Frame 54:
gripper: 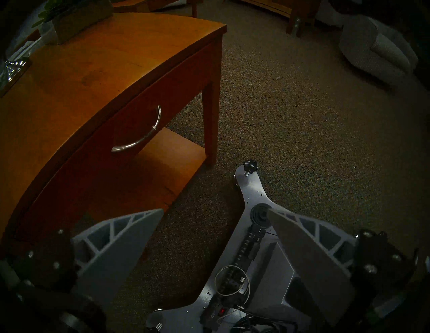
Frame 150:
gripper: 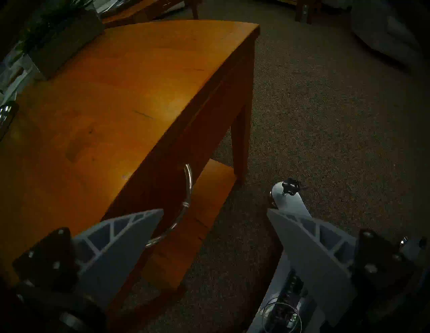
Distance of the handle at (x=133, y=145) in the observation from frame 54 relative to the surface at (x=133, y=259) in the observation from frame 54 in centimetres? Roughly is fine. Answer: 19 cm
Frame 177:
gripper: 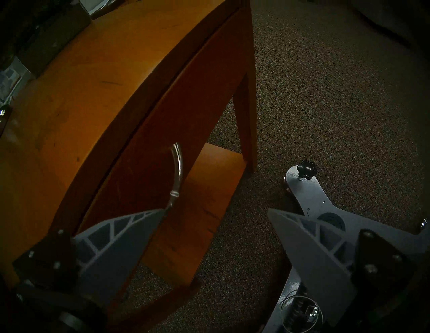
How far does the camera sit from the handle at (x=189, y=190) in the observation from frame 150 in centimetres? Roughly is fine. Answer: 18 cm
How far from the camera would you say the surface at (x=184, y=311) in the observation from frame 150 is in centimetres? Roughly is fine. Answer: 54 cm
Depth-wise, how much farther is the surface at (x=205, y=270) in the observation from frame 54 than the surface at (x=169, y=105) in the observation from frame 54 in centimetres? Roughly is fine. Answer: 33 cm
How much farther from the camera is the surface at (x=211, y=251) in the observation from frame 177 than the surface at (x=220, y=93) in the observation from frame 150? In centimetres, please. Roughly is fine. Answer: 41 cm
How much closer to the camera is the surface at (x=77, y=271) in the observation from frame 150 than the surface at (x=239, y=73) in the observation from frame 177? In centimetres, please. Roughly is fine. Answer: 18 cm
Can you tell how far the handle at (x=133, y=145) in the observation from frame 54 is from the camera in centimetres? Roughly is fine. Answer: 24 cm
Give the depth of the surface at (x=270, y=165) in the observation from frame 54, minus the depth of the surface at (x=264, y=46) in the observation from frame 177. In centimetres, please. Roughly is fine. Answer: -15 cm
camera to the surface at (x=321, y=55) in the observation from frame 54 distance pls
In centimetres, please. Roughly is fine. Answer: 144 cm
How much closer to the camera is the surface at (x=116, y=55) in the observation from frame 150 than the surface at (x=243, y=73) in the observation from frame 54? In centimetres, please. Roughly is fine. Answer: 98 cm
